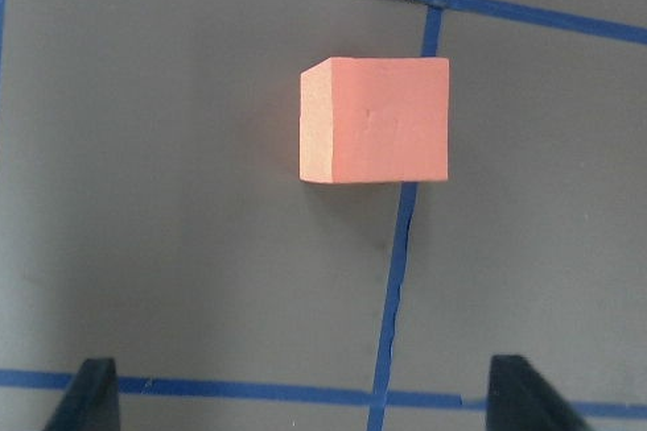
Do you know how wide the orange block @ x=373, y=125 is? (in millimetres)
80 millimetres
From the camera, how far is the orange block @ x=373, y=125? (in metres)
0.299 metres
